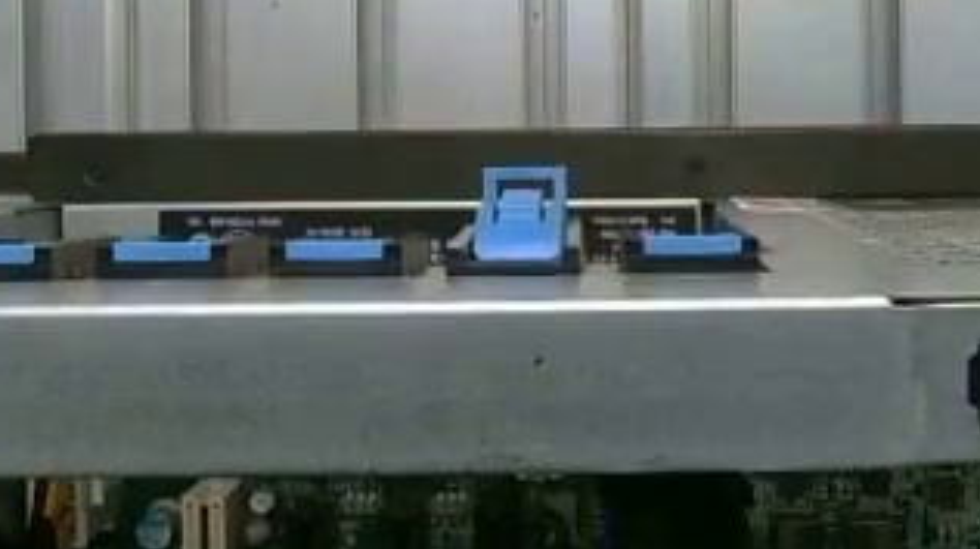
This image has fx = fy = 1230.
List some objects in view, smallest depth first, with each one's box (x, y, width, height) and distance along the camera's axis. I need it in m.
blue plastic latch: [642, 230, 102, 31]; 0.140 m
blue plastic latch: [282, 239, 106, 28]; 0.140 m
blue plastic latch: [471, 167, 97, 97]; 0.151 m

